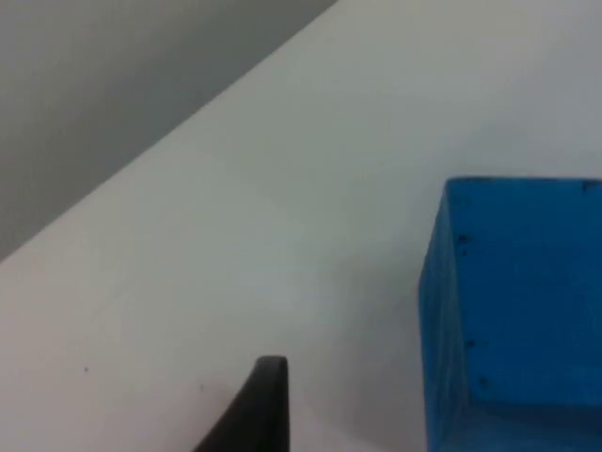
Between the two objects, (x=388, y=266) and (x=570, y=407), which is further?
(x=388, y=266)

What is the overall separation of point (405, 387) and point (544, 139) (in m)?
0.107

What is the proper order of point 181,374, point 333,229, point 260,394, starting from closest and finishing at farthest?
point 260,394, point 181,374, point 333,229

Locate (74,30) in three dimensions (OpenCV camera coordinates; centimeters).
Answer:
(-7.8, -7.0, 19.8)

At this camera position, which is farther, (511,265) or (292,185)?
(292,185)

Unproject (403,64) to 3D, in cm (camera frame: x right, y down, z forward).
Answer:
(4.0, -7.0, 23.5)

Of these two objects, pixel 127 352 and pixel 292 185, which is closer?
pixel 127 352

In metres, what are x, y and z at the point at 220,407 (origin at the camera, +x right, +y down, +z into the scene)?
(-0.023, 0.046, 0.155)

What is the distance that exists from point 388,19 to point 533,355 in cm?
18.8

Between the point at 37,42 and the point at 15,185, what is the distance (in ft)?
0.174

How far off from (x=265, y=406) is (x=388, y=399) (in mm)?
69

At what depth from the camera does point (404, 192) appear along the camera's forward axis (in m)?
0.195

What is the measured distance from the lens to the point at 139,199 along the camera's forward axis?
0.658 feet

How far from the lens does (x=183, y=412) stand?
15.5cm

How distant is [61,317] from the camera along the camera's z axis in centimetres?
17.4

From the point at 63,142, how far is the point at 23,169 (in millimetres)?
18

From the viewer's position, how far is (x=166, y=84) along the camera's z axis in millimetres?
245

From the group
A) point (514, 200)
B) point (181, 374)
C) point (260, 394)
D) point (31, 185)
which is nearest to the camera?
point (260, 394)

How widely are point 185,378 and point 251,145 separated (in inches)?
3.57

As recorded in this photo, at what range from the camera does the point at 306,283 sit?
0.176 metres

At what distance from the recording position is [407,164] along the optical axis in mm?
203

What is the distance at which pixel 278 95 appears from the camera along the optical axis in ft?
0.749

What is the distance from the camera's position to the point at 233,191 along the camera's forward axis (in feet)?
0.656
